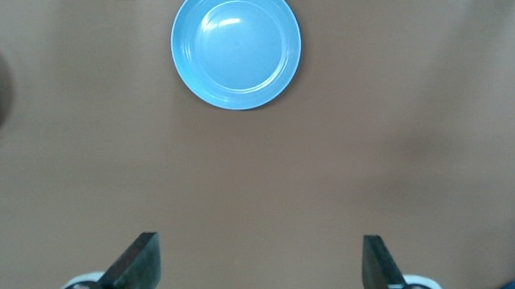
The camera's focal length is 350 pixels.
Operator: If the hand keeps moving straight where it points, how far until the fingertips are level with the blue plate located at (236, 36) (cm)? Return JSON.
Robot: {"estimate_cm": 39.6}
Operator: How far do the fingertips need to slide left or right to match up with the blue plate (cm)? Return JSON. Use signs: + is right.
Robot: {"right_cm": -6.5}
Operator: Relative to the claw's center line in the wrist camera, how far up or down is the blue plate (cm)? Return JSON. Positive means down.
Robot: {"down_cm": -14.3}
